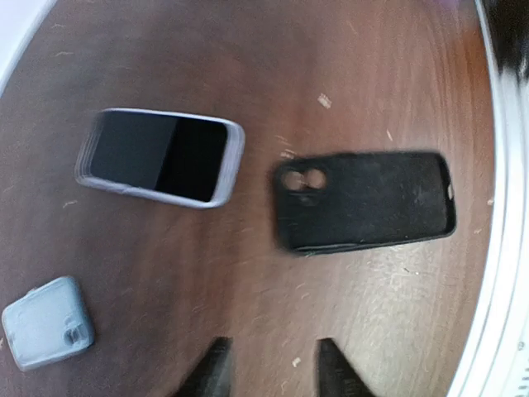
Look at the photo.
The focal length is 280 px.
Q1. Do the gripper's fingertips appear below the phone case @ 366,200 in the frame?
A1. yes

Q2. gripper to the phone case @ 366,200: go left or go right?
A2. right

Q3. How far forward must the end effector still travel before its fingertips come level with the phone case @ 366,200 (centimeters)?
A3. 13.8

